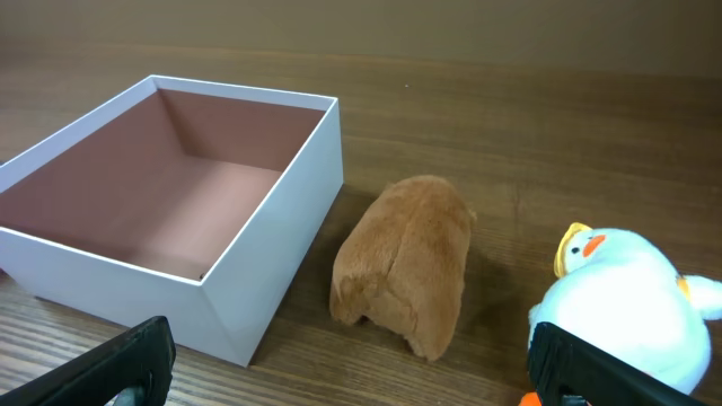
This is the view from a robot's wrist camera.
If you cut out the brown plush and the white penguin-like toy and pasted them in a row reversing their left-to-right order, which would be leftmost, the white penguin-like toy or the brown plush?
the white penguin-like toy
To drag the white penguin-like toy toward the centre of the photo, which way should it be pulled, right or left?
left
